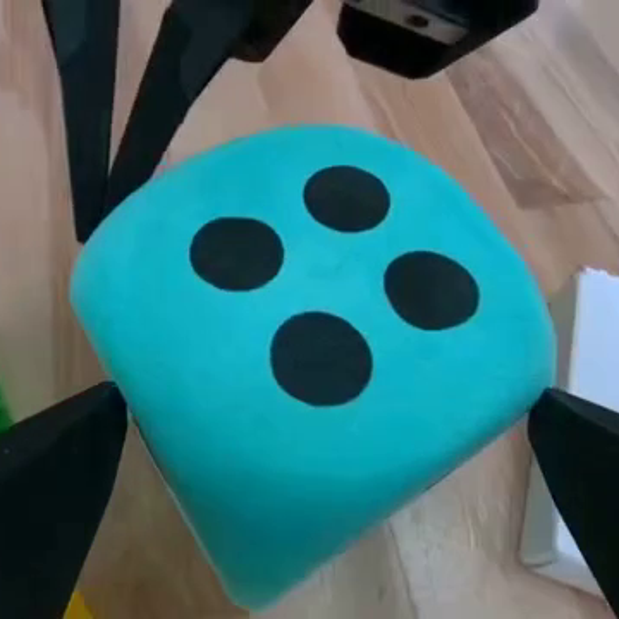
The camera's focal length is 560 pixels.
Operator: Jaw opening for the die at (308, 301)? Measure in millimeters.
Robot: About 77 mm across.
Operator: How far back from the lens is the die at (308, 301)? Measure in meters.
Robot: The die at (308, 301) sits about 0.10 m away.
